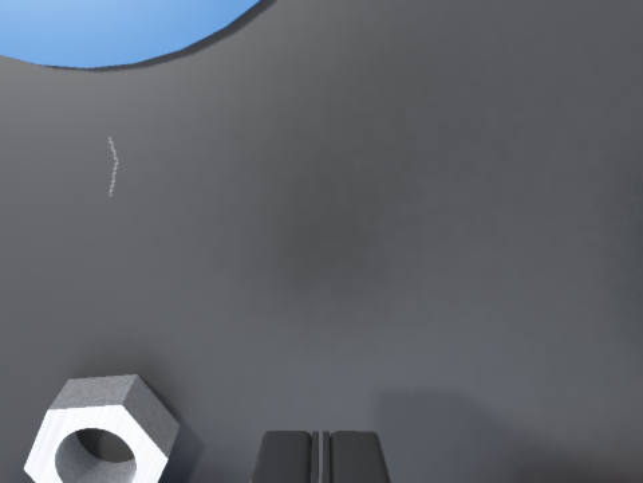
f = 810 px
How far away from the viewer does the nut at (x=109, y=411) sit?
A) 9.2 cm B) 16.0 cm
B)
Report the depth value at point (x=614, y=209).
A) 16.0 cm B) 5.9 cm C) 3.6 cm D) 9.7 cm
A)
Distance of point (x=255, y=299) from the lens?
A) 29.0 cm B) 87.4 cm C) 16.7 cm D) 50.4 cm
C)
Guess how far point (x=555, y=157) is from the lens.
A) 15.8 cm B) 26.3 cm
A)
What distance is there between point (x=188, y=256) and the nut at (x=109, y=411)?
A) 3.4 cm B) 4.8 cm
A)
What distance separates point (x=291, y=298) from the camera?
A) 16.7 cm B) 33.8 cm
A)
Along the viewing direction, how far away is point (x=395, y=99)?
A) 35.6 cm B) 23.5 cm C) 15.5 cm
C)
How far is point (x=188, y=256) from me, looking through this camera?
A) 16.5 cm B) 7.5 cm
A)
